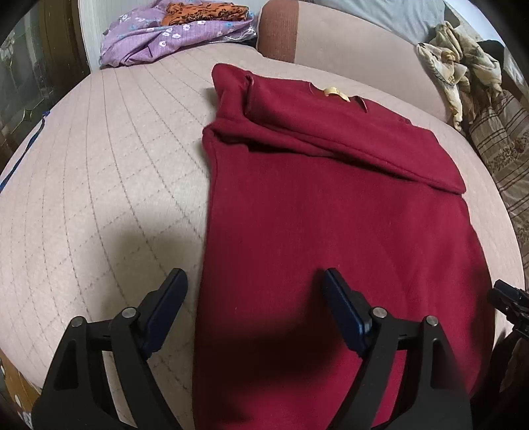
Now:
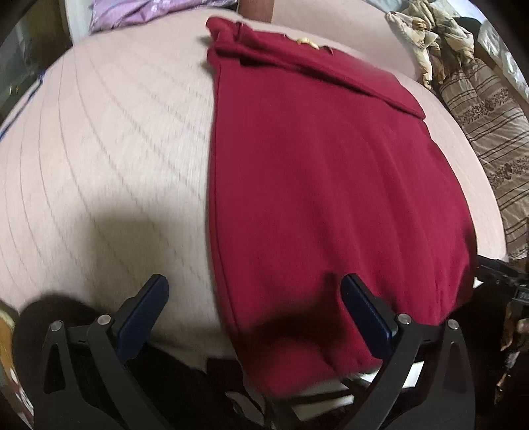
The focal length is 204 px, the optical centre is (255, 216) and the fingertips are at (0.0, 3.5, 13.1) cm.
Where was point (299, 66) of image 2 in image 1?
[329, 151]
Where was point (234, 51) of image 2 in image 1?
[237, 133]
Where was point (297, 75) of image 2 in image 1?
[325, 162]
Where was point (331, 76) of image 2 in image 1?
[369, 162]
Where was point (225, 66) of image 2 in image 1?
[223, 162]
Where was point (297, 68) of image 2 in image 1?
[325, 154]
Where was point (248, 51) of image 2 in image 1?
[258, 130]
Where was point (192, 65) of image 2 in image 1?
[188, 146]
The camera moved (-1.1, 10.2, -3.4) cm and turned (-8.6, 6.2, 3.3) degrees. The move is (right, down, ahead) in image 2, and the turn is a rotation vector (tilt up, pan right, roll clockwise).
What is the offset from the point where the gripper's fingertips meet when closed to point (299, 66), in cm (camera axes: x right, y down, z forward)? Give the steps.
In image 1: (329, 151)
Lens distortion: too large to triangulate
Estimated depth: about 20.7 cm
Right of the camera: about 5.7 cm
Down from the camera: about -19.3 cm
From the fingertips = (right, down, depth) - fingertips = (5.7, -19.3, 20.7) - (0.0, 3.5, 13.1) = (5.7, -22.8, 7.6) cm
Between the fingers? no
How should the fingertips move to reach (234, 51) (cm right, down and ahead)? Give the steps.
In image 1: (237, 133)
Lens distortion: too large to triangulate
Estimated depth: about 18.5 cm
Right of the camera: about -2.5 cm
Down from the camera: about -19.9 cm
From the fingertips = (right, down, depth) - fingertips = (-2.5, -19.9, 18.5) - (0.0, 3.5, 13.1) = (-2.5, -23.4, 5.4) cm
Between the fingers? no
